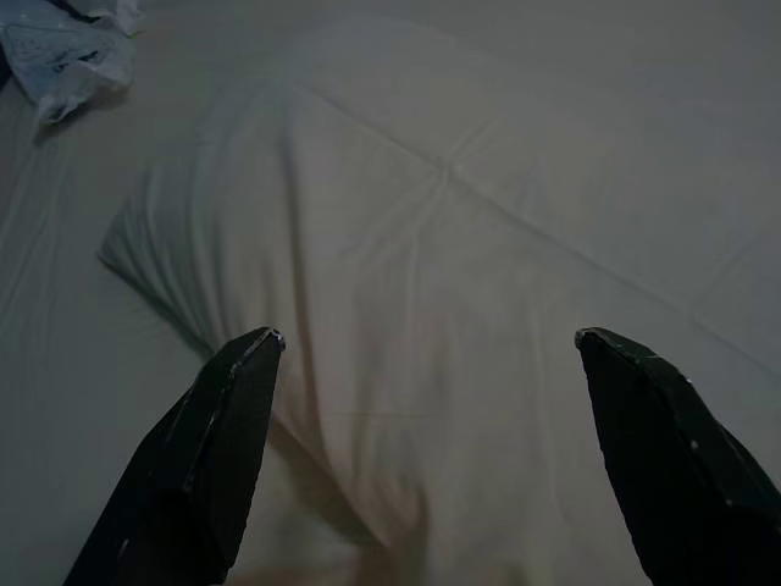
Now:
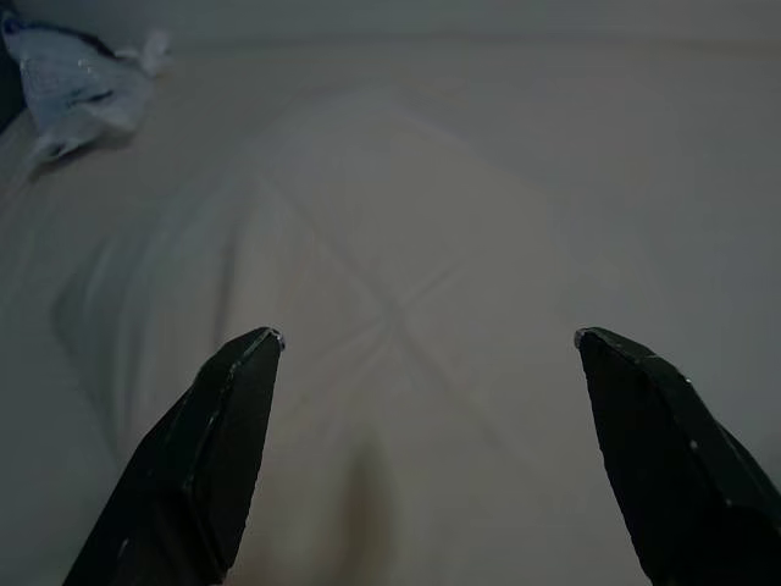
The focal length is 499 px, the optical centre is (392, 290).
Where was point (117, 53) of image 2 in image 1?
[90, 14]
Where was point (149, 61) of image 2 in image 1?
[124, 19]
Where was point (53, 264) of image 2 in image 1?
[86, 213]
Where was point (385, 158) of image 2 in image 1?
[402, 52]
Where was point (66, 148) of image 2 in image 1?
[68, 108]
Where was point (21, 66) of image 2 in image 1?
[1, 33]
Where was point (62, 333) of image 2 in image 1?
[120, 263]
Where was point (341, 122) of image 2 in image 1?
[351, 30]
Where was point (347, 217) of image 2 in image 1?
[384, 100]
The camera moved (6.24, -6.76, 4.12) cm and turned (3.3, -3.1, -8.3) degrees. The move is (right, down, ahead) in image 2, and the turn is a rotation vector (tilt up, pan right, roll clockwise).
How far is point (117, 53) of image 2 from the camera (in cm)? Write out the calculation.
Same point in image 1: (90, 14)
Lens distortion: small
Without the rotation = (90, 14) rotated by (-3.3, 3.1, 8.3) degrees = (172, 21)
Shift in x = 172 - 117 = 55 px
Pixels from centre = 172 - 392 = -220 px
Depth = (focal length · move right - pixels from centre · move ahead) / shift = (499 · 6.24 - (-220) · 4.12) / 55 = (3113.76 - (-906.4)) / 55 = 4020.16 / 55 = 73.1 cm
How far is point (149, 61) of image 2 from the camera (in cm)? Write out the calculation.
Same point in image 1: (124, 19)
Lens distortion: small
Without the rotation = (124, 19) rotated by (-3.3, 3.1, 8.3) degrees = (202, 29)
Shift in x = 202 - 149 = 53 px
Pixels from centre = 202 - 392 = -190 px
Depth = (focal length · move right - pixels from centre · move ahead) / shift = (499 · 6.24 - (-190) · 4.12) / 53 = (3113.76 - (-782.8)) / 53 = 3896.56 / 53 = 73.5 cm
